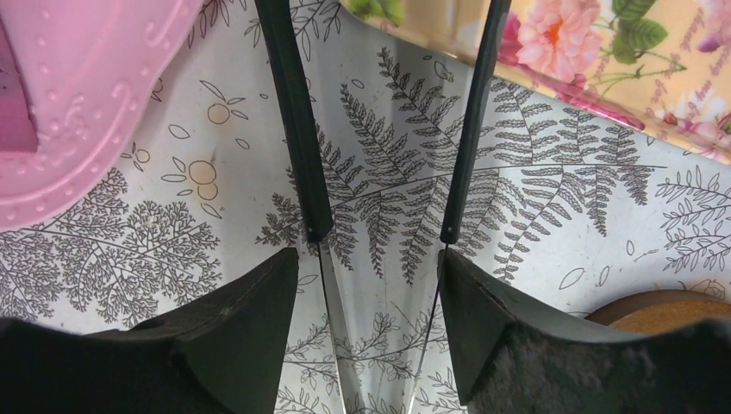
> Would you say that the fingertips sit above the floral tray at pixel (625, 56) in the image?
no
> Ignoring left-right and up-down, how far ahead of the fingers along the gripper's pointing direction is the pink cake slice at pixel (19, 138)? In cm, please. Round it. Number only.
2
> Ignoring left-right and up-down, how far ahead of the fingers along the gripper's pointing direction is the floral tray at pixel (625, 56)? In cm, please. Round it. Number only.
5
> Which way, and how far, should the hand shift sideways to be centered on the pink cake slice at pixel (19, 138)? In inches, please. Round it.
left: 5
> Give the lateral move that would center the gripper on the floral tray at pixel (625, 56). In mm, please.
right: 94
